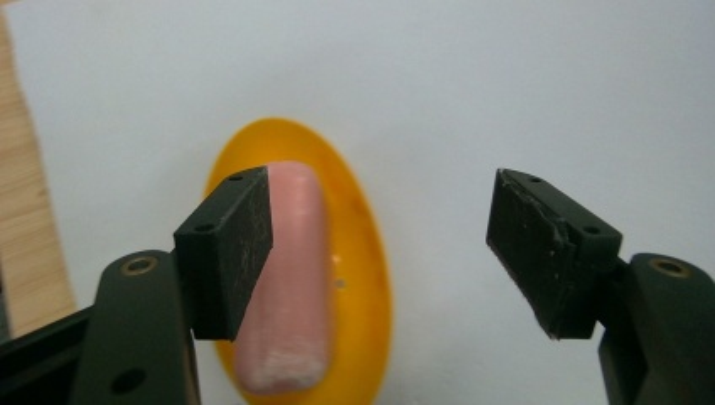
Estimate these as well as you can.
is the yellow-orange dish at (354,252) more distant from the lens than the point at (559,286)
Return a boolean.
True

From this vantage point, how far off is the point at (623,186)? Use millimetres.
Roughly 228 millimetres.

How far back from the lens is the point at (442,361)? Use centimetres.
That's 18.4 centimetres.

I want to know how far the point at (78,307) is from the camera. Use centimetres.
Its depth is about 18.1 centimetres.

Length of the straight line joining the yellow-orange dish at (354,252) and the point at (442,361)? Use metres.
Roughly 0.075 metres in a straight line.

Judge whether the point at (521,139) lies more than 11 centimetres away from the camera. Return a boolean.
True

